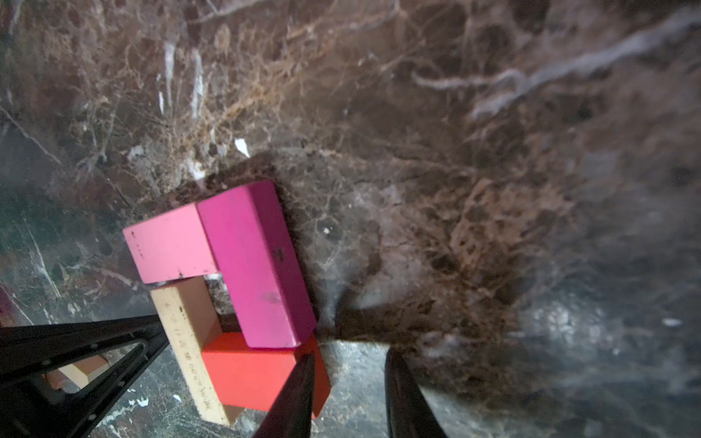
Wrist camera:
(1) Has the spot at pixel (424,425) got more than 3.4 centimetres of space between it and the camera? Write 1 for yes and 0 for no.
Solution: 1
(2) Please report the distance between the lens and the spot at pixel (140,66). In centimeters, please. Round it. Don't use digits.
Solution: Eleven centimetres.
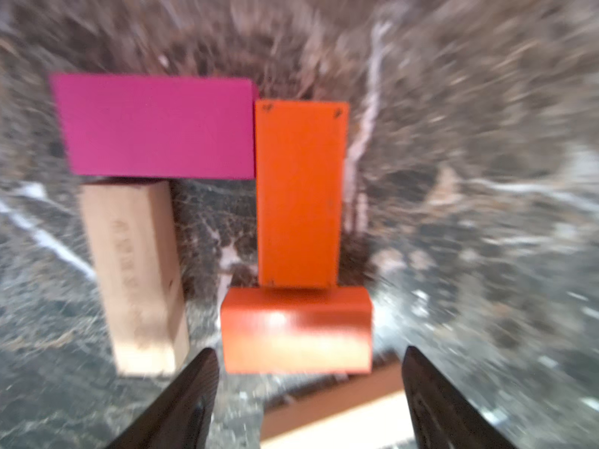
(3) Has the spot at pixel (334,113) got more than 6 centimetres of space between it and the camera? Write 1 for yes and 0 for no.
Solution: 1
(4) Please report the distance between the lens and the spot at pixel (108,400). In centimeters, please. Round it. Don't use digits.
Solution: Thirteen centimetres.
